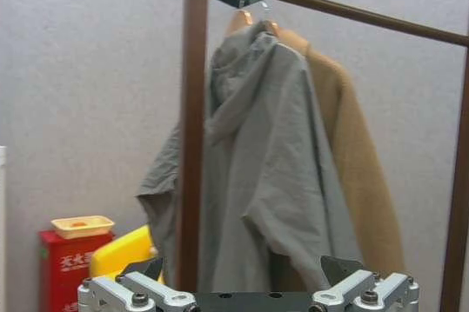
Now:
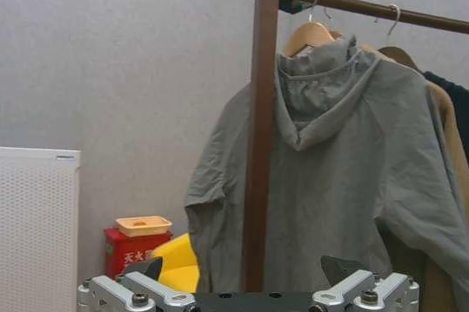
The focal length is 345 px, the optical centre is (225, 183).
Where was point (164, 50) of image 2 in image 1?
[103, 39]
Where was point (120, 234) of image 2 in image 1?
[56, 236]
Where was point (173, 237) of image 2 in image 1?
[115, 237]
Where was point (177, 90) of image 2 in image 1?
[117, 82]
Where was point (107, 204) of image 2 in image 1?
[41, 204]
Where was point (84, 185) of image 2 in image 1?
[14, 184]
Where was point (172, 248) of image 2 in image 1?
[115, 248]
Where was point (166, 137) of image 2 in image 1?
[107, 132]
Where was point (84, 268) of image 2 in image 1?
[16, 275]
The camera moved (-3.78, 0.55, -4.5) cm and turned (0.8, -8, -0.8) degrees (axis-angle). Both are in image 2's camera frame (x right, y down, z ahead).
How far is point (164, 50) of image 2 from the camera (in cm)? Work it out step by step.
Same point in image 1: (103, 39)
Lens distortion: small
Corrected for the turn = (103, 39) rotated by (-0.8, 8, 0.8) degrees = (157, 49)
Parallax in x = 157 - 164 = -7 px, too small to triangulate
Depth ≈ 216.3 cm
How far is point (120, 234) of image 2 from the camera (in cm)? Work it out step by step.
Same point in image 1: (56, 236)
Lens distortion: small
Corrected for the turn = (56, 236) rotated by (-0.8, 8, 0.8) degrees = (111, 236)
Parallax in x = 111 - 120 = -9 px, too small to triangulate
Depth ≈ 197.9 cm
